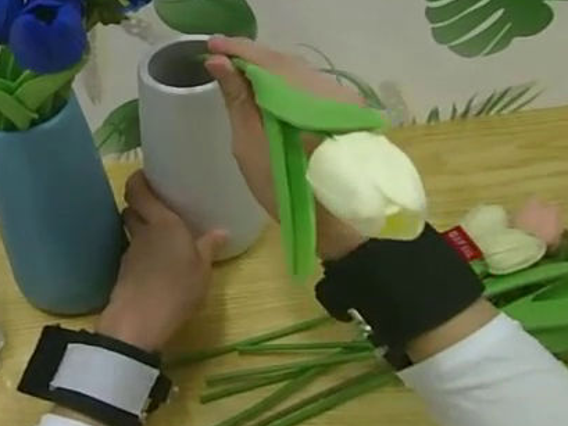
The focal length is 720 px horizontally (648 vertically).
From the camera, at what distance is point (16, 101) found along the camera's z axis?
0.357m

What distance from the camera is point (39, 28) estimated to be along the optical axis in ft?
0.901

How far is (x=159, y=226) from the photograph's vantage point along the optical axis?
1.674 ft

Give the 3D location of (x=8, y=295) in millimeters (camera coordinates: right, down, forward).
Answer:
(-228, 80, 584)

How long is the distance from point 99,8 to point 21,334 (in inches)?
11.66

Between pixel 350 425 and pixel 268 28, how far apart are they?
0.323 metres

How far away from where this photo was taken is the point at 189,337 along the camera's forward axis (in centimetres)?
55.9

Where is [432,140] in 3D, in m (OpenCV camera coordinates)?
(0.134, -0.077, 0.724)

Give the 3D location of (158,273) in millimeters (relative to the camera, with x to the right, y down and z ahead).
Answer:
(-80, 45, 475)

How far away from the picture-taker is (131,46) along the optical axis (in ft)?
1.863

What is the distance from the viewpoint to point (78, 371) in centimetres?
43.9

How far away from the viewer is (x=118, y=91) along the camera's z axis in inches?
23.43

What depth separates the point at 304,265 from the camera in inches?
12.16

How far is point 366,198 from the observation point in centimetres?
23.8
